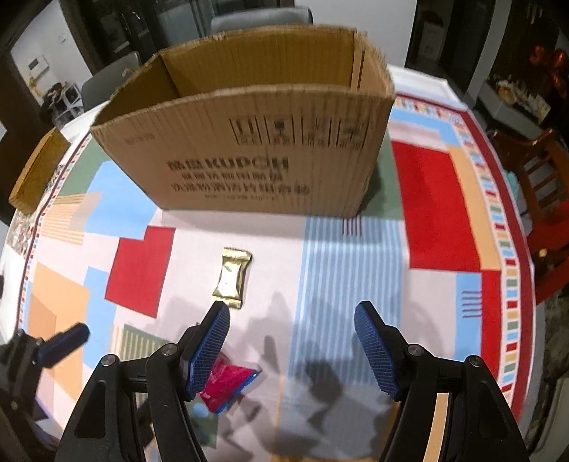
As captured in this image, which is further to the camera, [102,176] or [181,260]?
[102,176]

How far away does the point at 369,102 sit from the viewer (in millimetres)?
99

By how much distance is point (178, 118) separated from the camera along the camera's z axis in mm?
121

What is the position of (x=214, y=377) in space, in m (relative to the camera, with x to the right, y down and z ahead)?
(-0.058, 0.117, 0.151)

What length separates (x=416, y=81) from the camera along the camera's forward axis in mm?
366

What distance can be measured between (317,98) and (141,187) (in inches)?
7.77

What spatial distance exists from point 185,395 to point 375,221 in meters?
0.221

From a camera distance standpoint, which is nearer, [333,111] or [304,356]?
[333,111]

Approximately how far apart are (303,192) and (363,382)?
175 mm

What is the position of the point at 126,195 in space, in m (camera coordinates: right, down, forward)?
(-0.237, -0.055, 0.280)

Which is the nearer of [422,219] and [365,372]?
[365,372]

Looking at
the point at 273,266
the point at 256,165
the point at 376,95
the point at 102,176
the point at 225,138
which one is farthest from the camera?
the point at 102,176

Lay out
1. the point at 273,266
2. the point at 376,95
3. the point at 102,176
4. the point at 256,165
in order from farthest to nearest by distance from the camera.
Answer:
the point at 102,176 > the point at 273,266 > the point at 256,165 > the point at 376,95

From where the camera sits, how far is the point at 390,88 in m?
0.097

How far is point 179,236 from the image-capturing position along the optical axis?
0.237 m

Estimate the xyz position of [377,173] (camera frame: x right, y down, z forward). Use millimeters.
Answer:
(111, -70, 251)

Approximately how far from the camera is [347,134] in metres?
0.123

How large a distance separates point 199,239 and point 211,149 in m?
0.114

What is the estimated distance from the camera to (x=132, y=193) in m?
0.280

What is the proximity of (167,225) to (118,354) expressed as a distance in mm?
169

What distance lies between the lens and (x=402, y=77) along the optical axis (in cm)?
37.3

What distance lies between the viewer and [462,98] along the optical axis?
1520 millimetres

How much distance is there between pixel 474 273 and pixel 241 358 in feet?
0.847
